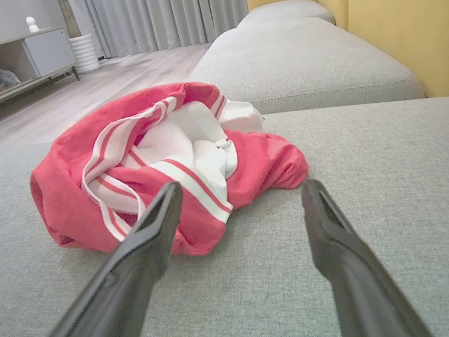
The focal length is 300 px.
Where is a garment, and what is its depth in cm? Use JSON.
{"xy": [171, 134], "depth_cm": 23.2}
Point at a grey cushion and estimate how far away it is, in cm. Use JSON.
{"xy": [287, 65], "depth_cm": 69.9}
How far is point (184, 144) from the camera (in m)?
0.232
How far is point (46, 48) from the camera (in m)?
2.541
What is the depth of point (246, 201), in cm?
23.6
